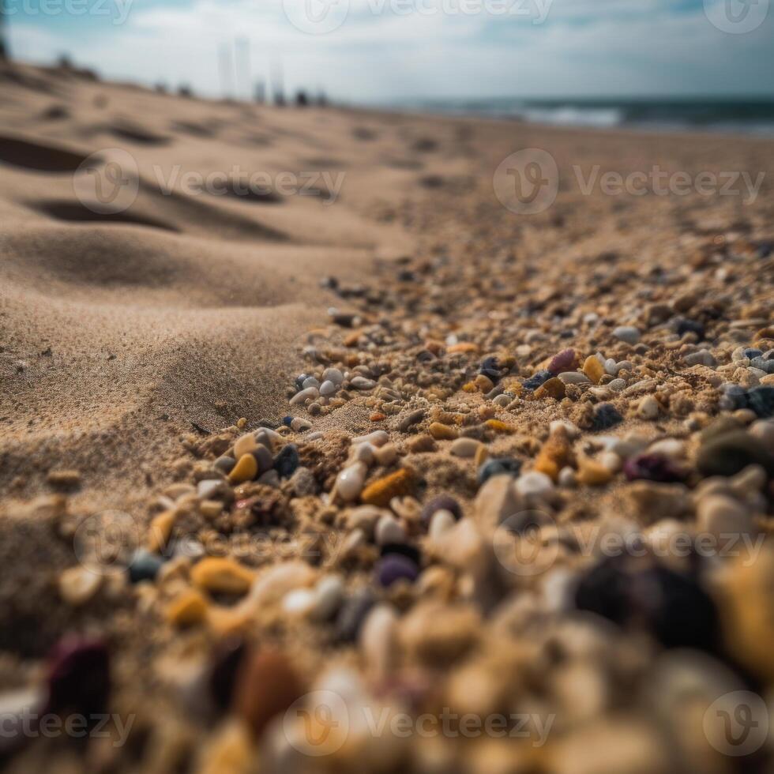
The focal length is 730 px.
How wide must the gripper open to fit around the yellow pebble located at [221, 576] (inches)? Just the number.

0.3

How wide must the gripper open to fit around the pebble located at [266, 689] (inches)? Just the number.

0.4

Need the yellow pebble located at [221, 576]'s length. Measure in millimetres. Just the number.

12

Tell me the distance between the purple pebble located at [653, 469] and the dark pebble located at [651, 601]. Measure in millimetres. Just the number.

49

